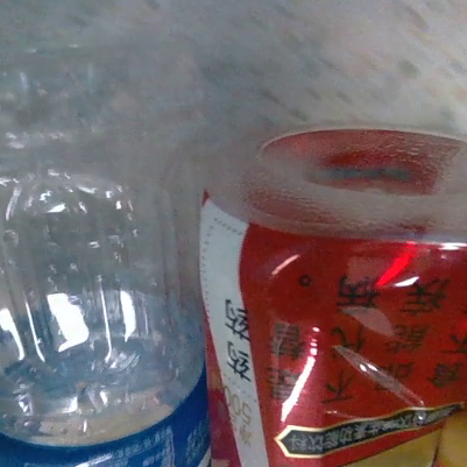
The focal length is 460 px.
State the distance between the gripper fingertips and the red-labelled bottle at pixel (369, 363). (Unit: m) 0.036 m
